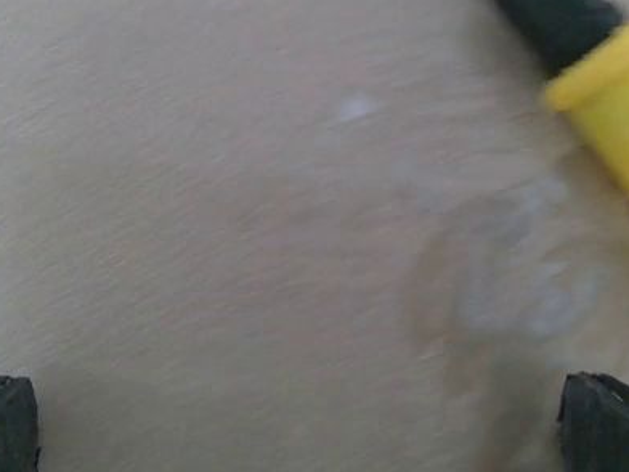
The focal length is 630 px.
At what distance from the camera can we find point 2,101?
102mm

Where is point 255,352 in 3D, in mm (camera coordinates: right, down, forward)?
(-9, 18, 101)

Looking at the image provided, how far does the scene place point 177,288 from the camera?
0.10 metres

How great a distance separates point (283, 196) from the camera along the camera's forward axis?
4.04 inches

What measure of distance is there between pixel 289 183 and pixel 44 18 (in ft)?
0.17

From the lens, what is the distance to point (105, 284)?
3.96 inches

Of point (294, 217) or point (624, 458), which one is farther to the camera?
point (294, 217)

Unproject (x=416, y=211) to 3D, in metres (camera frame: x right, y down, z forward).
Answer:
(0.017, -0.004, 0.103)

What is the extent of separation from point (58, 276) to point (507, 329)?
2.86 inches

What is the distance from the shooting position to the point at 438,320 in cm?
10.2

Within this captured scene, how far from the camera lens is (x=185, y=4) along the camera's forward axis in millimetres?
105

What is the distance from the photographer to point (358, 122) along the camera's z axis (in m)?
0.10

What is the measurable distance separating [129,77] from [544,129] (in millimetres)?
70

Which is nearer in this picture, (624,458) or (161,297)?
(624,458)

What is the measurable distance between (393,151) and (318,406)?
4.3 cm

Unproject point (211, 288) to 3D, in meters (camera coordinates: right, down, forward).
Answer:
(-0.017, 0.008, 0.101)

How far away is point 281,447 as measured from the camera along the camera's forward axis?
10.0 cm

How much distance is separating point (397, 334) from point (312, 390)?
0.63 inches

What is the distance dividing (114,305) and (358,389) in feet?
0.13

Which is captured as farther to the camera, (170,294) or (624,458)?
(170,294)

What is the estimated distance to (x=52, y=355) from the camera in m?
0.10
